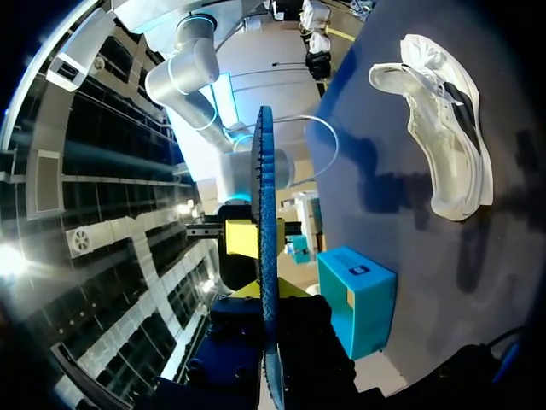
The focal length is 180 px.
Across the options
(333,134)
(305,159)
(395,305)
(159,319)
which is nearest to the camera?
(395,305)

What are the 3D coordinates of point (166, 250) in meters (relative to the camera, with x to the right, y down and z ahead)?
(-3.076, 1.216, 4.571)

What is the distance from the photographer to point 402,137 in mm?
289

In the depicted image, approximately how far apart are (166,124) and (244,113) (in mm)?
4687

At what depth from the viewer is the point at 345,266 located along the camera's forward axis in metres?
0.535

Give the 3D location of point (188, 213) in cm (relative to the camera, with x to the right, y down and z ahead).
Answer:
(-294.4, 13.7, 597.4)

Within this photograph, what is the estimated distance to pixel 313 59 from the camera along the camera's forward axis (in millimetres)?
1608

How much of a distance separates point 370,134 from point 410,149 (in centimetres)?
15.5

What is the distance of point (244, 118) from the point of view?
2.031 meters

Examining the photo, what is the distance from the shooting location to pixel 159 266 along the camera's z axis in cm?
415.2

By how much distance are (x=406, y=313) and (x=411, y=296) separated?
0.062 metres

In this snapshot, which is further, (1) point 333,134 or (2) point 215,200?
(2) point 215,200

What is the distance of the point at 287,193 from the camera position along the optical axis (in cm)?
228.6

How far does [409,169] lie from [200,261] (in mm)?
6847

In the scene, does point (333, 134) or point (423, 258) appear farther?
point (333, 134)

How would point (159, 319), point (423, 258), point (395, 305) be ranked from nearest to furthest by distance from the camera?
point (423, 258)
point (395, 305)
point (159, 319)

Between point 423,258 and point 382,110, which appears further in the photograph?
point 382,110

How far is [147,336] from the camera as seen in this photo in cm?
278.2

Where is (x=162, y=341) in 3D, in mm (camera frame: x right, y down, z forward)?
(-2896, 3504, 3162)

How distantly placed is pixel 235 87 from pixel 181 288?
5467 millimetres

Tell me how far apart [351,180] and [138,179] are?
5.092 m

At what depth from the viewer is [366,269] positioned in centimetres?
46.7

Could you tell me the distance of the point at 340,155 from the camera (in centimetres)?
62.7
